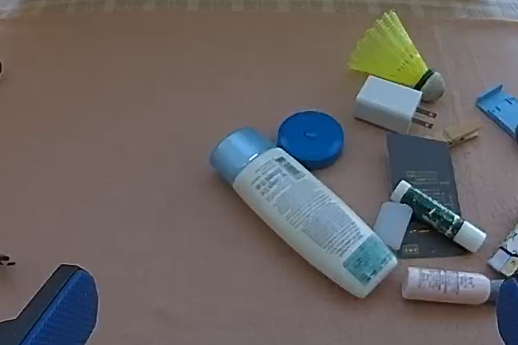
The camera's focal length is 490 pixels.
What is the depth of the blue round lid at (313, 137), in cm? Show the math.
Physical size ≈ 5.1 cm
Edges: (288, 117), (339, 157)
Size in pixels = √((339 − 288)² + (157 − 117)²) = 65 px
Depth = focal length × physical size / size in pixels = 490 × 5.1 / 65 = 38.4 cm
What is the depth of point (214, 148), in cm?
33.8
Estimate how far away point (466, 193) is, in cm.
34.2
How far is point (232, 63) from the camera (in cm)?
43.7
